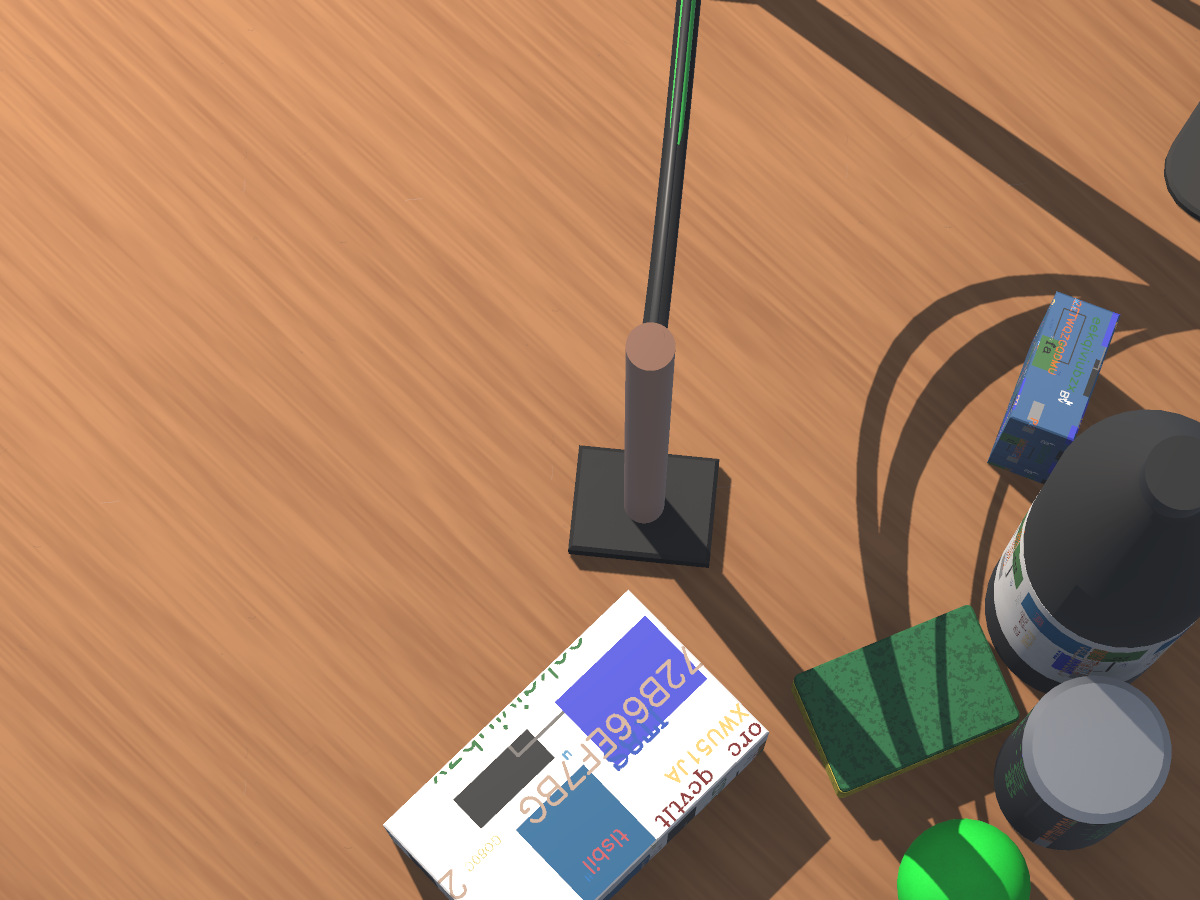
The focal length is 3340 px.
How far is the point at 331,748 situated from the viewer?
1597 millimetres

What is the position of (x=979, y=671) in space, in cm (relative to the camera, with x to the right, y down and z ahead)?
(17.9, 10.4, 157.2)

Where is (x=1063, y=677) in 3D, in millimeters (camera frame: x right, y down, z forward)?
(215, 105, 1547)

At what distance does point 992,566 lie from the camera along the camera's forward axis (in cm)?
161.5

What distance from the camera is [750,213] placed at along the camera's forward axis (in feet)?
5.426

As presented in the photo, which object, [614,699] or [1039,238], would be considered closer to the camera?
[614,699]

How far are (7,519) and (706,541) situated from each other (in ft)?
1.113

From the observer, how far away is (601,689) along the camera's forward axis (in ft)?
5.049

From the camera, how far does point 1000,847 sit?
1.532 meters

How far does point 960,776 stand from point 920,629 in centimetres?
7.5

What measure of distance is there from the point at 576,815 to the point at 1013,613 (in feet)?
0.720

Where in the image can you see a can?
(1082, 763)

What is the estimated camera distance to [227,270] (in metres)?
1.649

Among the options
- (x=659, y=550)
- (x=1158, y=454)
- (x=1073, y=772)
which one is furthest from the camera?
(x=659, y=550)

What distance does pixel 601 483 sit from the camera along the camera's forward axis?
5.279ft

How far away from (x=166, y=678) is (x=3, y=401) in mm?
160

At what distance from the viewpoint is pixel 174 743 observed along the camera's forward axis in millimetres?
1598

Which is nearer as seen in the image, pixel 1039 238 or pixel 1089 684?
pixel 1089 684
